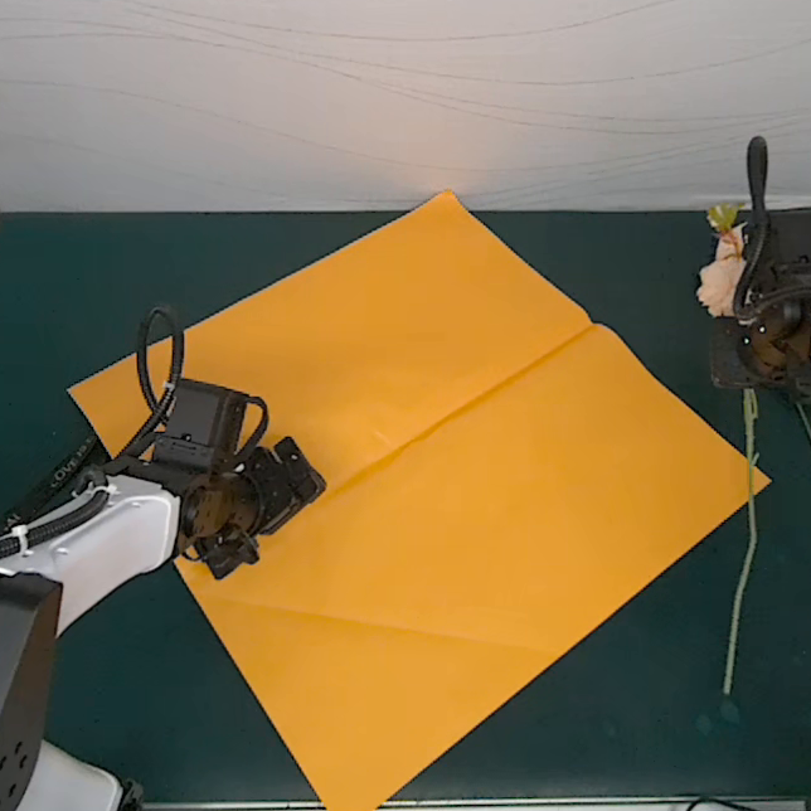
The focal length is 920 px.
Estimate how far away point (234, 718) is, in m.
0.85
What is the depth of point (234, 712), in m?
0.84
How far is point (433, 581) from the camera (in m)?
0.93
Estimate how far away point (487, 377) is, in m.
1.08
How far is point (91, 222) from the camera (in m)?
1.24
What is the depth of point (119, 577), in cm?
59.6
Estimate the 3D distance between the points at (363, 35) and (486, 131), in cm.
21.2
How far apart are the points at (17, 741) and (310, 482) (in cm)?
40.7
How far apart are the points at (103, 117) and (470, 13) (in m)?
0.47
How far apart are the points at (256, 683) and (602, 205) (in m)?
0.79
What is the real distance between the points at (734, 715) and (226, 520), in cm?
49.4
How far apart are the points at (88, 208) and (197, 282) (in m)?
0.21
